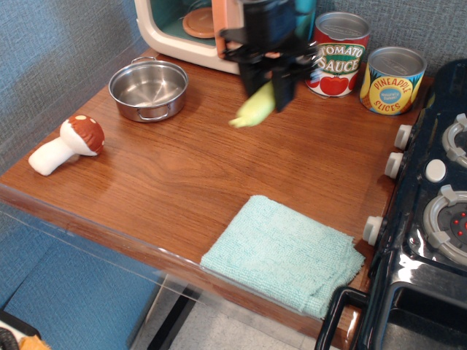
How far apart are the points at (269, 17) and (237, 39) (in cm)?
4.9
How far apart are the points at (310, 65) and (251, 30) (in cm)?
5.8
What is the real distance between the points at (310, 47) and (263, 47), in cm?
4.0
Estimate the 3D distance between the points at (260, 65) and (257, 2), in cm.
7.2
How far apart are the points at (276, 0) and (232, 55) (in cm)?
8.4
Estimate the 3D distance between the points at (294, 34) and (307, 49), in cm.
2.8
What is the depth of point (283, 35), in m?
0.38
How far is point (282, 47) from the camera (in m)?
0.38
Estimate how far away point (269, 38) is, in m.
0.37
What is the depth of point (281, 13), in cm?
36.8
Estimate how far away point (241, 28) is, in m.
0.41
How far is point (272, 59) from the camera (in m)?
0.40
